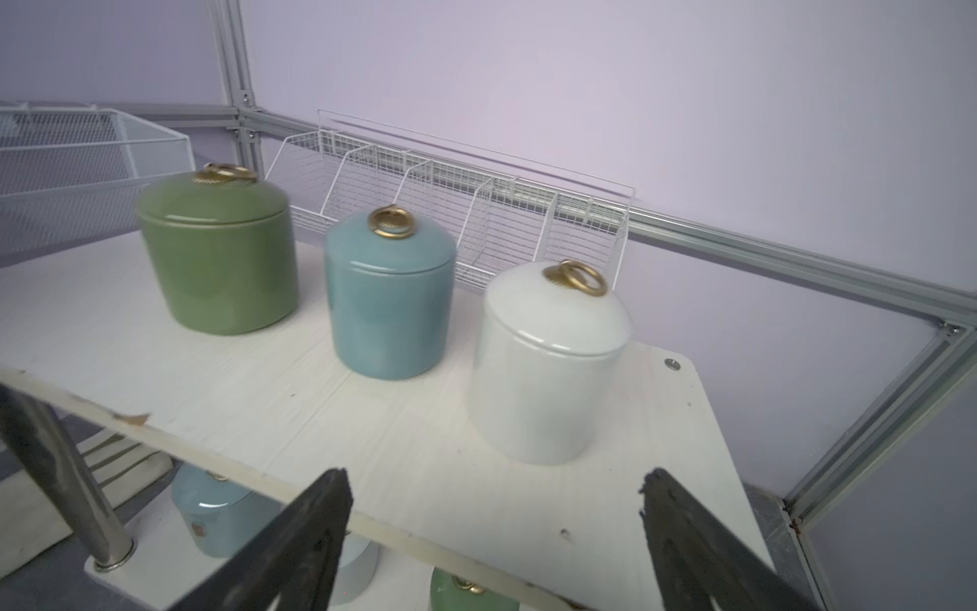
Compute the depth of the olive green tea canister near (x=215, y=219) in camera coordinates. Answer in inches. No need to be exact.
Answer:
7 inches
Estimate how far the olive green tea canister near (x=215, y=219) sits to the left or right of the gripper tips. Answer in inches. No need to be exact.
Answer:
left: 6 inches
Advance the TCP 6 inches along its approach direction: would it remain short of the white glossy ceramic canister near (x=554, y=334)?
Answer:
no
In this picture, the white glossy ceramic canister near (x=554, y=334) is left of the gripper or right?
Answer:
right
